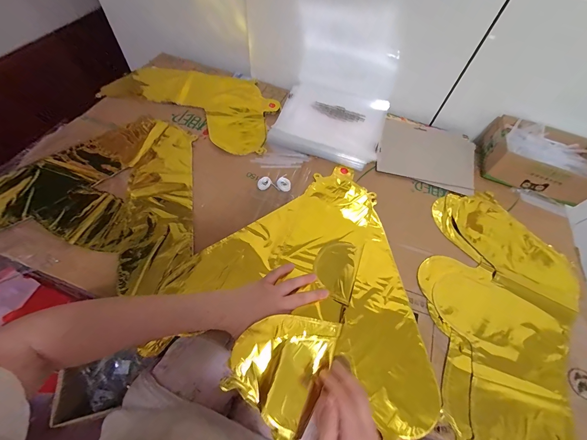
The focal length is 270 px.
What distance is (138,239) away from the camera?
16.92 inches

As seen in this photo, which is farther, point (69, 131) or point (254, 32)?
point (254, 32)

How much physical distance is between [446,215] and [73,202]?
663 millimetres

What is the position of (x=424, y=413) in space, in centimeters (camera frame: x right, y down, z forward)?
(16.5, 24.3, 33.7)

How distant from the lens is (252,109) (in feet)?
1.99

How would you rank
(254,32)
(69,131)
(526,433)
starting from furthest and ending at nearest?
(254,32), (69,131), (526,433)

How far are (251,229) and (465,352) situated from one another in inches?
14.23

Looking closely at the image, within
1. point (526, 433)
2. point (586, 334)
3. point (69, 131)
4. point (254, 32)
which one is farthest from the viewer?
point (254, 32)

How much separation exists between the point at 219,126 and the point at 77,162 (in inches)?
10.56

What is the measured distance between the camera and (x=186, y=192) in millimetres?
478

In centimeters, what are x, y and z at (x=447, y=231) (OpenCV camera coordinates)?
(27.6, 2.1, 48.1)

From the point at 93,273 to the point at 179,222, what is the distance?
142mm

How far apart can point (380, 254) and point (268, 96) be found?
18.32 inches

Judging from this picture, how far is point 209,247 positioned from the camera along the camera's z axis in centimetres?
42.2

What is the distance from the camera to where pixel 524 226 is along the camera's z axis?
1.627ft

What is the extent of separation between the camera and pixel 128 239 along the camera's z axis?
42.9 cm

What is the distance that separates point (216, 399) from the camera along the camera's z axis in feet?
1.46

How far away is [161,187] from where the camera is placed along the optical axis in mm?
482

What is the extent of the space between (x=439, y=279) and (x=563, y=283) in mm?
205

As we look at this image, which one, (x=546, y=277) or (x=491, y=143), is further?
(x=491, y=143)

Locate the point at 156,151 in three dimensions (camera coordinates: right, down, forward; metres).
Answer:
(-0.267, -0.134, 0.525)

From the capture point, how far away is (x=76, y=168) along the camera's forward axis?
48.8cm
